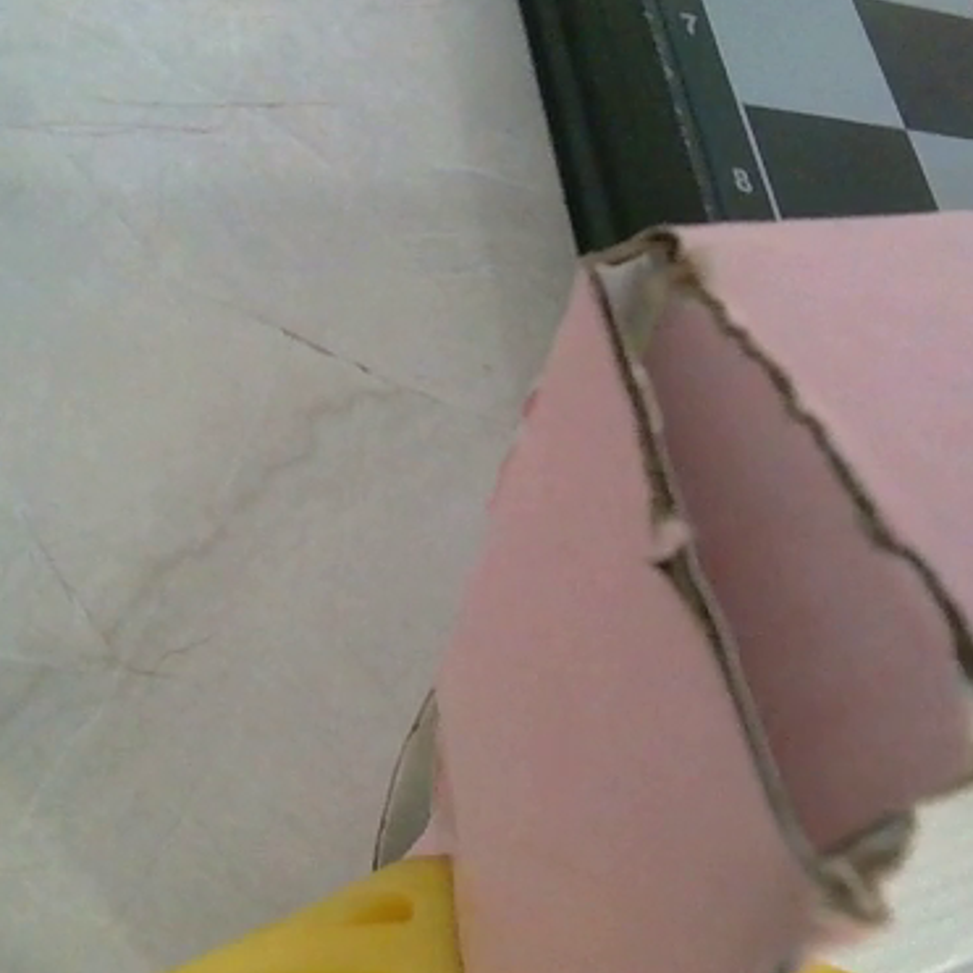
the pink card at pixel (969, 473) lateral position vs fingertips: 2.3 cm right.
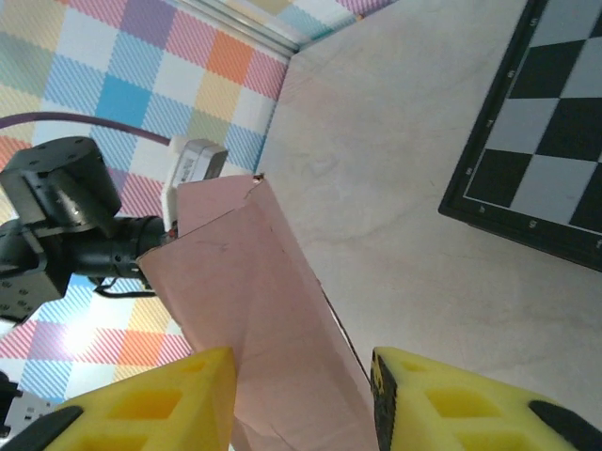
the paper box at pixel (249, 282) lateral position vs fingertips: 1.3 cm left.
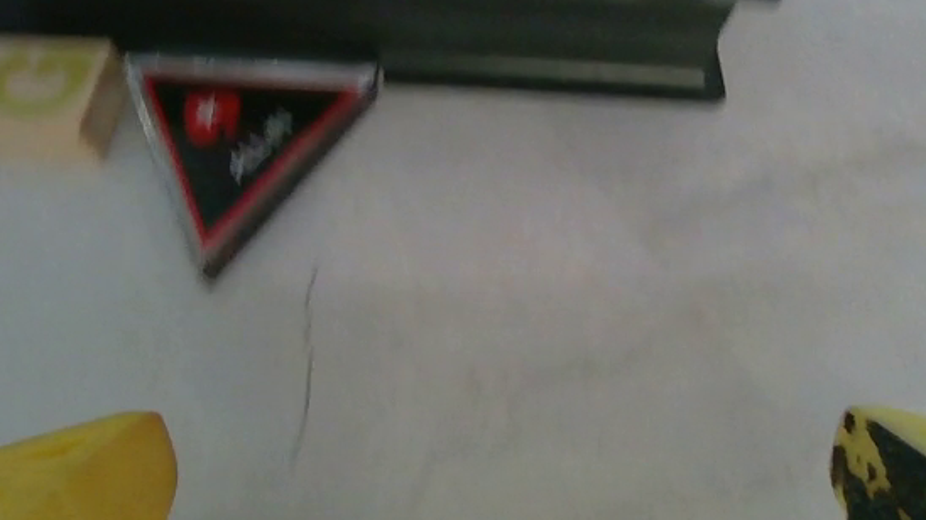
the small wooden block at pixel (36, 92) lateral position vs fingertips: 11.4 cm left.
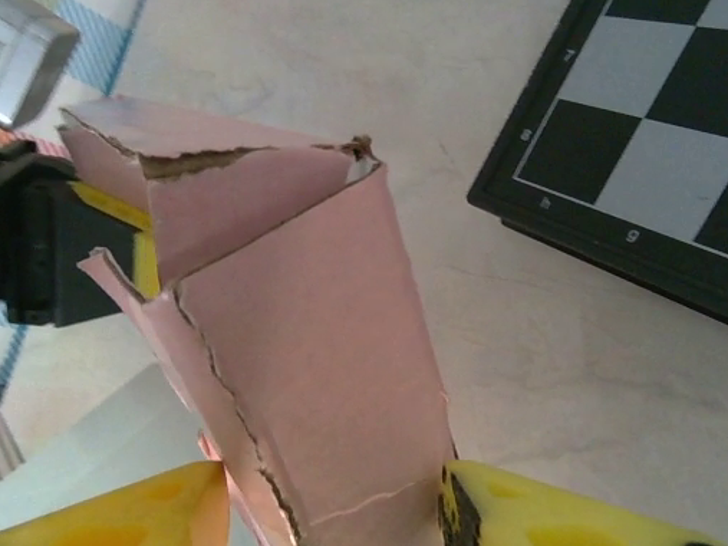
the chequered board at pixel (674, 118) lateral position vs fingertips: 13.6 cm right.
